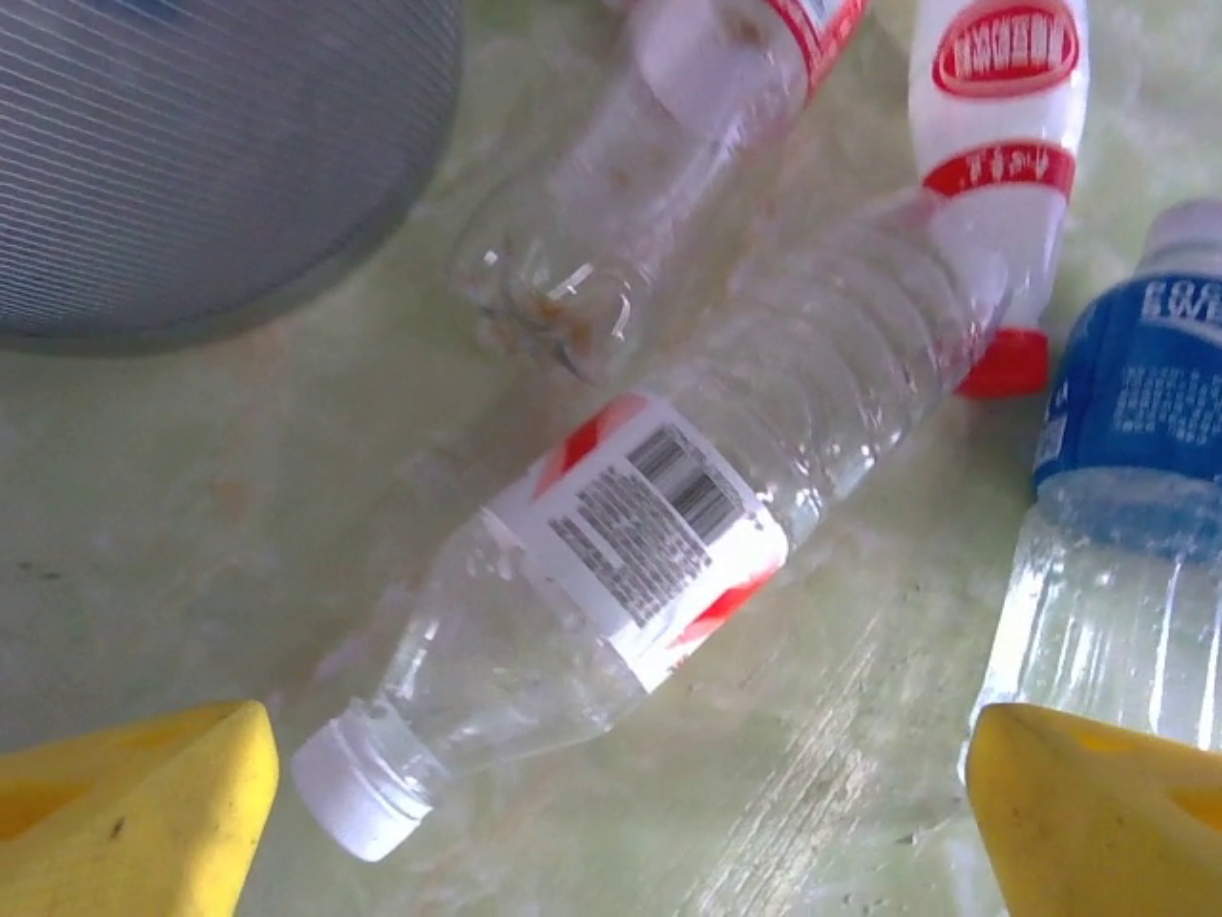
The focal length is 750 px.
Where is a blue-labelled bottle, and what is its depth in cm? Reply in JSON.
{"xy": [1110, 631], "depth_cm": 24.9}
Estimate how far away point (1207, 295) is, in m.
0.219
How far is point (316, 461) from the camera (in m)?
0.223
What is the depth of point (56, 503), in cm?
21.0
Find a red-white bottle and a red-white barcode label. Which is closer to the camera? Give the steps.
Red-white bottle: at (999, 67), depth: about 23.3 cm
Red-white barcode label: at (634, 520), depth: about 17.0 cm
Compare the depths: 17.0 < 23.3
Closer: red-white barcode label
